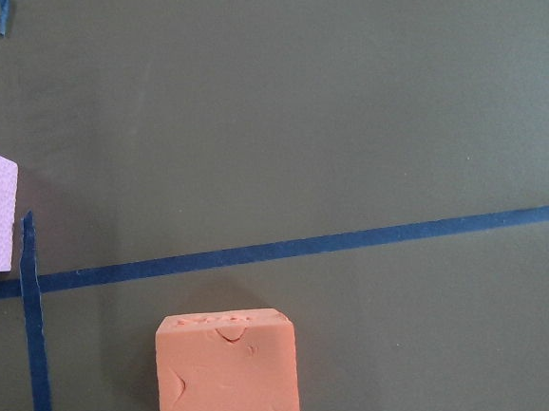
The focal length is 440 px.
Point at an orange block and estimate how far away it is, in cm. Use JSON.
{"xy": [224, 364], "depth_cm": 19.0}
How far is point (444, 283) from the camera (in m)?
0.261
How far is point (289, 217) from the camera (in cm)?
25.6
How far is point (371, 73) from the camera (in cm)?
26.9
